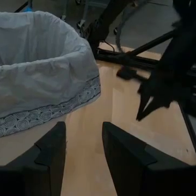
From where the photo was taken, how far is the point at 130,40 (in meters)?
2.814

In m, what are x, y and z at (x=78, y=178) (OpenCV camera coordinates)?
(-0.048, 0.192, 0.416)

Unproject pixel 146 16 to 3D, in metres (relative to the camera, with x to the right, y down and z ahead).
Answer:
(0.955, -1.649, 3.767)

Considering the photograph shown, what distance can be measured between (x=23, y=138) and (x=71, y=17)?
277.3 centimetres

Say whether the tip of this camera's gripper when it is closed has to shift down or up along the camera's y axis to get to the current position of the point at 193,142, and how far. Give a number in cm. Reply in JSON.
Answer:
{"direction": "down", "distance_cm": 11.4}

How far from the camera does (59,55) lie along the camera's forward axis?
1.124 feet

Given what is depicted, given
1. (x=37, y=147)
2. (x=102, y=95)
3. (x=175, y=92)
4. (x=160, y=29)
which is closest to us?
(x=37, y=147)

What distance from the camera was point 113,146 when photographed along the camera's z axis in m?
0.089

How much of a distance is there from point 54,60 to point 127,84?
521 millimetres

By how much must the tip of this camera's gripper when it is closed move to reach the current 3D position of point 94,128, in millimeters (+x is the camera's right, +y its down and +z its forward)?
(-5, 72, 422)

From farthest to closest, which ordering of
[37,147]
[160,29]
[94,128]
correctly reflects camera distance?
[160,29]
[94,128]
[37,147]

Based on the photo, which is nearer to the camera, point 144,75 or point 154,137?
point 154,137

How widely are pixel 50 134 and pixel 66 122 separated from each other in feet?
1.485

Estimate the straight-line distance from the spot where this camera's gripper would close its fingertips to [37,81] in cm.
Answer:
15.2

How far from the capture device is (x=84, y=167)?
439mm

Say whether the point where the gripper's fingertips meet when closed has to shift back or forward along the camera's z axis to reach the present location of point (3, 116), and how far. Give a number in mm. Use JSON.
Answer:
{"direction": "forward", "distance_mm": 138}

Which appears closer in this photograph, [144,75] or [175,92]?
[175,92]

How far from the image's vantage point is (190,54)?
32.6 centimetres

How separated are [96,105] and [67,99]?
1.019 feet

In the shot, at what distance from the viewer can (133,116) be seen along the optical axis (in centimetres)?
60.4

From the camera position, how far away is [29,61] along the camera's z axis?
37.3cm

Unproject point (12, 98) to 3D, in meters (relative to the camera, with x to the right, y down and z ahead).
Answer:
(-0.118, 0.000, 0.230)

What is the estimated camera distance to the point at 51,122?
33.8 cm

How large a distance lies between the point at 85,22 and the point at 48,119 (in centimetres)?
255.0

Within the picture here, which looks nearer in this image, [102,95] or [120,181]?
[120,181]

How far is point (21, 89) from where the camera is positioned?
8.93 inches

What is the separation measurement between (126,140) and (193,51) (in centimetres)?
29.1
